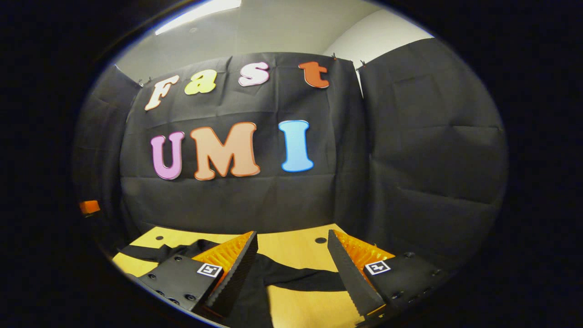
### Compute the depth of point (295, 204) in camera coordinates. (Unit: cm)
That's 76.9 cm.

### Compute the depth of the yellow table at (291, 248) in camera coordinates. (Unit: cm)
That's 55.3 cm.

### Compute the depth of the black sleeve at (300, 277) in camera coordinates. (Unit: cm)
That's 34.4 cm.

